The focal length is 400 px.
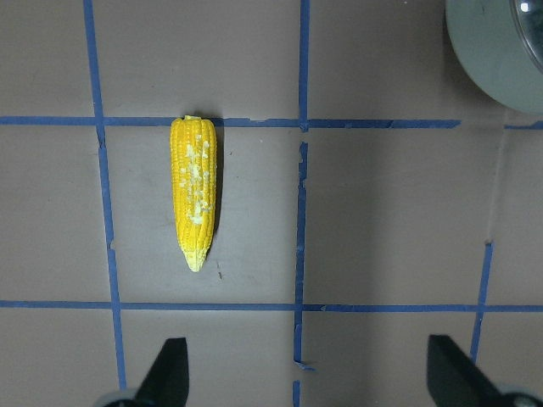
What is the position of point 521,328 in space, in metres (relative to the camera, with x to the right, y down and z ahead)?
(0.330, 0.171, 0.537)

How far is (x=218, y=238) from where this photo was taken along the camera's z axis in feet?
1.654

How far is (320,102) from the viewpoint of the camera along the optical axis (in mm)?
461

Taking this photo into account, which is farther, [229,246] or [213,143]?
[229,246]

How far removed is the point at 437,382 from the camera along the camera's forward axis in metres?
0.130

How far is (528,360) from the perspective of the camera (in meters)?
0.550

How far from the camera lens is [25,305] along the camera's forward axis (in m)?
0.528

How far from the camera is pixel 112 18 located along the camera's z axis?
43.6 cm

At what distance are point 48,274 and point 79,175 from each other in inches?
5.59

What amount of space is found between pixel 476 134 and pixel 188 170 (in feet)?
1.107

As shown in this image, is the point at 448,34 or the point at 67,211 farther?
the point at 67,211

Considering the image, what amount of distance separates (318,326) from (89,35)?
45.2 centimetres

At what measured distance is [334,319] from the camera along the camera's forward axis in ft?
1.748

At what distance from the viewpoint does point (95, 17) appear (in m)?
0.436

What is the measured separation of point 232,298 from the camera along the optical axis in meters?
0.525

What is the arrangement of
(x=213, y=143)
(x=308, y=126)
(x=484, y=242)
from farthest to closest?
(x=484, y=242)
(x=308, y=126)
(x=213, y=143)

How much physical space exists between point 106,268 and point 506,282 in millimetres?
522

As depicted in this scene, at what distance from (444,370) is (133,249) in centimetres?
45.1

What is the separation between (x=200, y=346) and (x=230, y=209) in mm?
200

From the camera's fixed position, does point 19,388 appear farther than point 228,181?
Yes

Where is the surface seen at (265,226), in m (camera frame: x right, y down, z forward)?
(-0.017, 0.030, 0.500)

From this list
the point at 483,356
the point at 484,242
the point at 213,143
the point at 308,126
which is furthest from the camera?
the point at 483,356

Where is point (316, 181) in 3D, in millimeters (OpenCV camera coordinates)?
(46, -26, 486)
